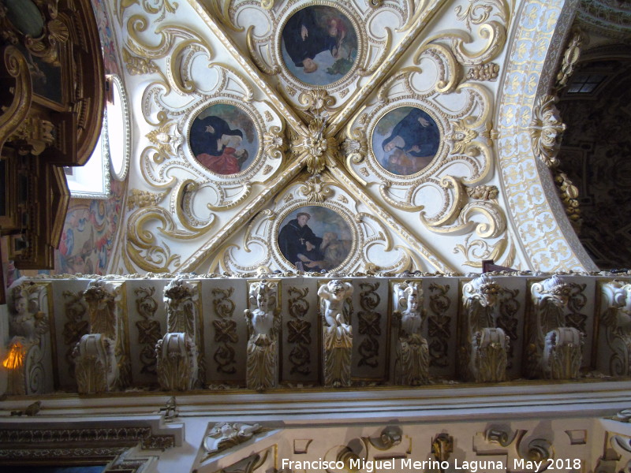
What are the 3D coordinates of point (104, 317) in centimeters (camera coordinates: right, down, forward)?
(-236, 91, 538)

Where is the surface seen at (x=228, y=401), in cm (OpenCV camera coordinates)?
(-92, 174, 505)

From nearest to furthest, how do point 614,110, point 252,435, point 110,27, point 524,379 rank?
point 252,435 → point 524,379 → point 110,27 → point 614,110

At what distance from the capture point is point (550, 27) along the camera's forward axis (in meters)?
8.54

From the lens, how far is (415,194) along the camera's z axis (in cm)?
1011

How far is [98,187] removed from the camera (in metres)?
8.96

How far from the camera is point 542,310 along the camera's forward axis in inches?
223

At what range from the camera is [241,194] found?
10.2m

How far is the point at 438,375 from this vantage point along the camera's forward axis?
5.91 m

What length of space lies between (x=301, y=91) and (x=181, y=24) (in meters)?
2.75

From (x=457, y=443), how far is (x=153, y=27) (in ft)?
30.2

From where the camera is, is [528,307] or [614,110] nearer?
[528,307]

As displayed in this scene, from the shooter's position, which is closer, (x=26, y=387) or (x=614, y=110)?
(x=26, y=387)

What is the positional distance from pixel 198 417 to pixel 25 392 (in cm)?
195

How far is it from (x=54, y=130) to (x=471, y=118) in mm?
7641

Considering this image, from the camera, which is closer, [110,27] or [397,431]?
[397,431]

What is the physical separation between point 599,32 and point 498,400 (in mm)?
7776

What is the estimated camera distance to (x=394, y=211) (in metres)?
10.2

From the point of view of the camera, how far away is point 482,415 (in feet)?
15.7

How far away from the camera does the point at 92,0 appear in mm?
8469

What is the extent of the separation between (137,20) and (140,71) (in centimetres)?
97

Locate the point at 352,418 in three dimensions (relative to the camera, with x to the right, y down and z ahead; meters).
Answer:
(0.37, 1.79, 4.74)

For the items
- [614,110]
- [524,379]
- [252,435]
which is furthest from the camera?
[614,110]
